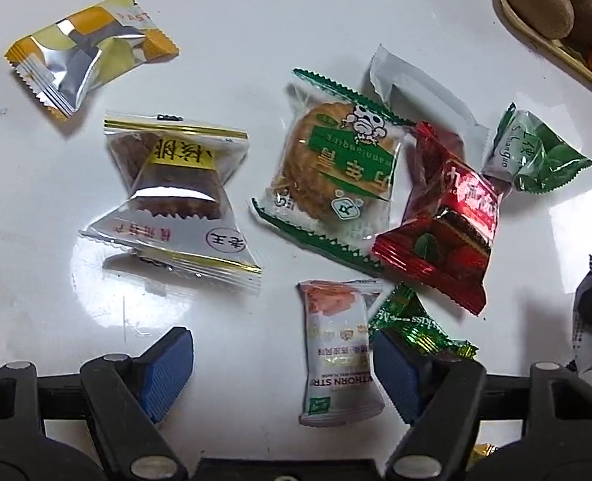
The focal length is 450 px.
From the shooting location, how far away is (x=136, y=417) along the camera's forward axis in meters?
0.073

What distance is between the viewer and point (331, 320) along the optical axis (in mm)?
180

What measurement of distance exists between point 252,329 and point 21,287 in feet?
0.326

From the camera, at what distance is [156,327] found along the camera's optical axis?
17.1 cm

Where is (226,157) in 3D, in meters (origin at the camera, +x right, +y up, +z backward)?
(-0.030, 0.036, -0.189)

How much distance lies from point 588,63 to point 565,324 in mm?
242

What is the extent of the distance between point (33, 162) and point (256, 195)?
103 mm

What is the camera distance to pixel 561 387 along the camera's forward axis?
78 millimetres

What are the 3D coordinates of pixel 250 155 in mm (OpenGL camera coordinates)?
(-21, 39, -202)

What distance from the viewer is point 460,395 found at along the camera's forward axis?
3.15 inches

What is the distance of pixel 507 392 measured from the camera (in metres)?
0.090

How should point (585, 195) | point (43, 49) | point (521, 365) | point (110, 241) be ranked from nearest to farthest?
point (110, 241) → point (43, 49) → point (521, 365) → point (585, 195)

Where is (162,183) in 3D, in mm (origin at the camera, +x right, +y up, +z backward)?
(-46, 19, -146)

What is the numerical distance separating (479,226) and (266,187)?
0.321 ft

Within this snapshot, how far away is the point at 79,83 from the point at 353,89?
0.459 feet

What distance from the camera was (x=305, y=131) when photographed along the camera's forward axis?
0.188m

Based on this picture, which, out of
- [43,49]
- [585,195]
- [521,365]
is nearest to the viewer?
[43,49]

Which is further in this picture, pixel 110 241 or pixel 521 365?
pixel 521 365

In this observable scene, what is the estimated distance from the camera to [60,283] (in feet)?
0.533

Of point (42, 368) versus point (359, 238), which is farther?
point (359, 238)

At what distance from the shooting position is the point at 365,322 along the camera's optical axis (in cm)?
18.1

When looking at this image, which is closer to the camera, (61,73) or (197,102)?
(61,73)

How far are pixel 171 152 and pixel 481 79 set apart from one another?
219mm
